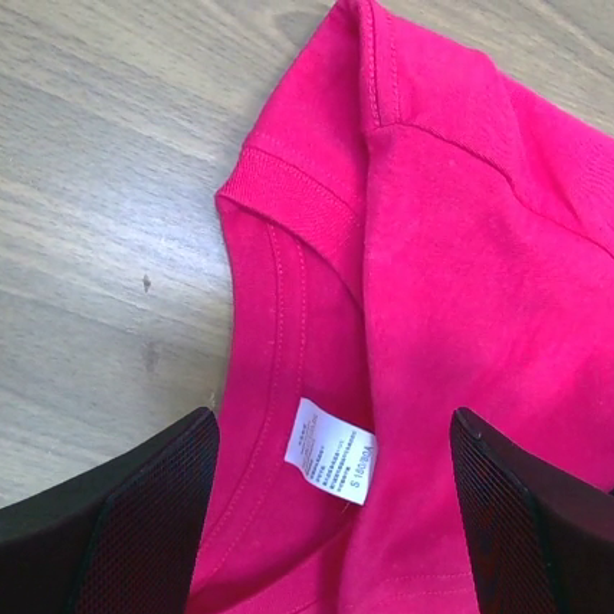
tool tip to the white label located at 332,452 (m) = 0.05
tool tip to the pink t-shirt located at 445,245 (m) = 0.09
